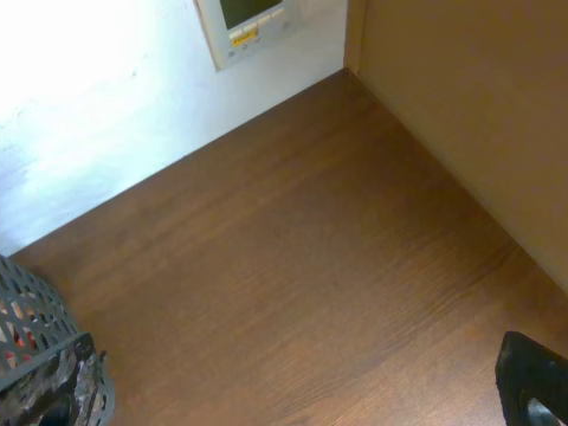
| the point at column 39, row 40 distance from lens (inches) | 14.9 |
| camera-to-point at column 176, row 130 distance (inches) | 22.6 |
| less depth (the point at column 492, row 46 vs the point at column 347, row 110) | point at column 492, row 46 |
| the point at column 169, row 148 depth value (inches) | 23.5 |
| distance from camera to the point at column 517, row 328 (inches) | 19.2 |
